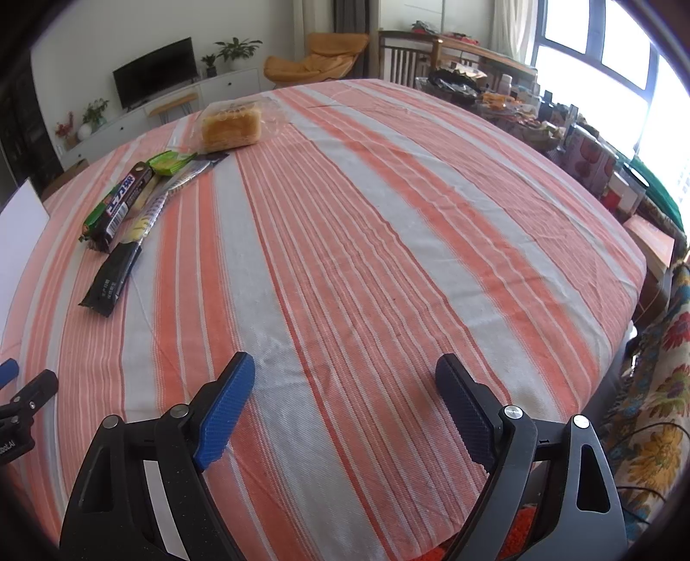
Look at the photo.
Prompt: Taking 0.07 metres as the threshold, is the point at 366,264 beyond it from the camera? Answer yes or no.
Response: yes

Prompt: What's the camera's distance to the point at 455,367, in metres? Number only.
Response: 0.096

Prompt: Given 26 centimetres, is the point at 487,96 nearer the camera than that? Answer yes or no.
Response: no

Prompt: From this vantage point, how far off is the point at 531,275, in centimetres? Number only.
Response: 14.7

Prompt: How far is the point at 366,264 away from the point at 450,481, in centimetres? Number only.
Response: 12.3

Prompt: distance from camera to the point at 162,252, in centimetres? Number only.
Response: 16.8

